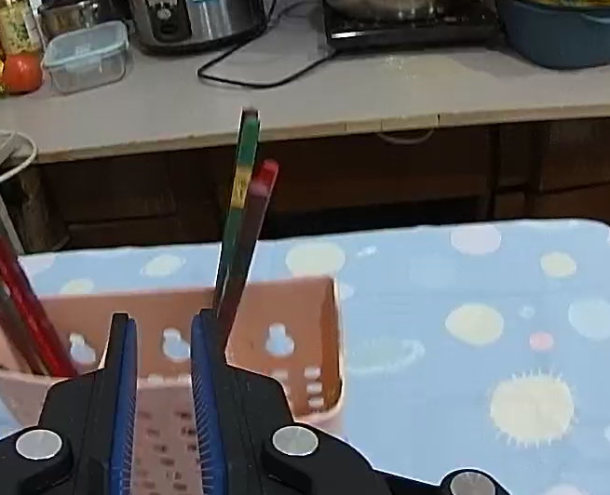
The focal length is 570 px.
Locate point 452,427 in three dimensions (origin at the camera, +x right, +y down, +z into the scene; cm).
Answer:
(10.5, 12.2, 37.4)

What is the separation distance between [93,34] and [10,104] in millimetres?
198

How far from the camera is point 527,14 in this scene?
723 mm

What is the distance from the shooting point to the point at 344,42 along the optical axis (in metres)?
0.85

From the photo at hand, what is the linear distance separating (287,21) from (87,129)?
485mm

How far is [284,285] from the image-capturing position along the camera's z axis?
0.29 meters

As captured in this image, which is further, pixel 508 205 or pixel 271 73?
pixel 508 205

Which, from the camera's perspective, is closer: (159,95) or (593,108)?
(593,108)

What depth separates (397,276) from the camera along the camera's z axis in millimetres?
505

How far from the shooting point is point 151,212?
0.93 meters

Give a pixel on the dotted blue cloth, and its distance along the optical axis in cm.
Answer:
(577, 384), 38.3 cm

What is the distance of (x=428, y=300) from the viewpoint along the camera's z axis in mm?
477

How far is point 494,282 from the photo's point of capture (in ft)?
1.59

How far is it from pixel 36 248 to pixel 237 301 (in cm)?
75.4

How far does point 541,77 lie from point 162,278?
0.58 m

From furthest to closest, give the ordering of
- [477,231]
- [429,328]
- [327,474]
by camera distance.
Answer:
[477,231] → [429,328] → [327,474]

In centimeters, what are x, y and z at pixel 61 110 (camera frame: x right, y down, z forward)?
(-38.2, -21.7, 83.8)

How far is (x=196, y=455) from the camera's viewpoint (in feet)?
0.93
